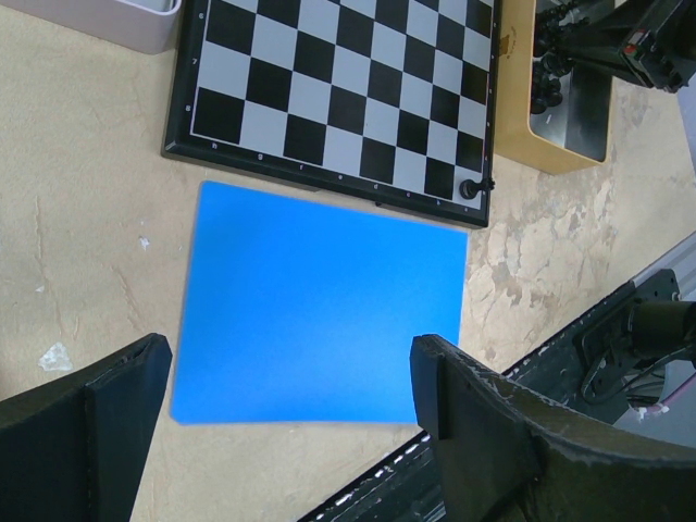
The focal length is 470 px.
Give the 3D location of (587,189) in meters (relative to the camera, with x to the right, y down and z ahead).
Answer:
(0.263, -0.078, 0.530)

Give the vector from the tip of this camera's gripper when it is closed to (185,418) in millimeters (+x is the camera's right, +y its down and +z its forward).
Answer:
(-89, 75, 148)

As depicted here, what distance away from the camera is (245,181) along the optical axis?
0.33 m

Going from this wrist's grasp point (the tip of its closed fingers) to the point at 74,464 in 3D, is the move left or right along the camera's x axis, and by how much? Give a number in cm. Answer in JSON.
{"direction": "left", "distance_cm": 3.6}

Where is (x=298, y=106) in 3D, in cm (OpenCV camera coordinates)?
(-3.6, -11.0, 33.2)

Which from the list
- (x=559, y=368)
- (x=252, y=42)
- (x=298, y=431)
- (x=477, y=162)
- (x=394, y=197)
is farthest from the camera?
(x=559, y=368)

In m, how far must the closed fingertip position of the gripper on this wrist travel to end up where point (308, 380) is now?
0.20

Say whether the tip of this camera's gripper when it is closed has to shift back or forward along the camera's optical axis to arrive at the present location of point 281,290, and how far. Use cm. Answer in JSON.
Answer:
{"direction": "forward", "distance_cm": 18.3}

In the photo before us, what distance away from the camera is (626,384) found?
53.2 centimetres

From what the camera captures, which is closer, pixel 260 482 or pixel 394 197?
pixel 260 482

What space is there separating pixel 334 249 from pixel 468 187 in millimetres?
139

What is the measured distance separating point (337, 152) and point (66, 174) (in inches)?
7.09

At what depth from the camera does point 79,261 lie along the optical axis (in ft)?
0.88

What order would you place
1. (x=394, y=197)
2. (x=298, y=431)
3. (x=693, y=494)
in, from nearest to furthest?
1. (x=693, y=494)
2. (x=298, y=431)
3. (x=394, y=197)

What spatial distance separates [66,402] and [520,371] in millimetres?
441

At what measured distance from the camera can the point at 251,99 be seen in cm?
31.3

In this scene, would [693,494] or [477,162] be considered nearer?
[693,494]

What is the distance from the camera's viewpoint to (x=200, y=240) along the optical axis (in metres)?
0.30

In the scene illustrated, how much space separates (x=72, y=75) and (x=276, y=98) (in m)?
0.13

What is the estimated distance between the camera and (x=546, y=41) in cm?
48.5

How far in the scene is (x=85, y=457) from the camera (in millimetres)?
90

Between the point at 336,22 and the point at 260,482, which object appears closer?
the point at 260,482

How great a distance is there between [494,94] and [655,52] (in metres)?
0.12

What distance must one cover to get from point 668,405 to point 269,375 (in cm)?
50.6

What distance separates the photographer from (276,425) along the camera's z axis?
1.081 feet

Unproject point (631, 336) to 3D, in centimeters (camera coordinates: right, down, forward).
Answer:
(30.8, 8.2, 52.4)

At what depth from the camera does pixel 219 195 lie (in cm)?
31.3
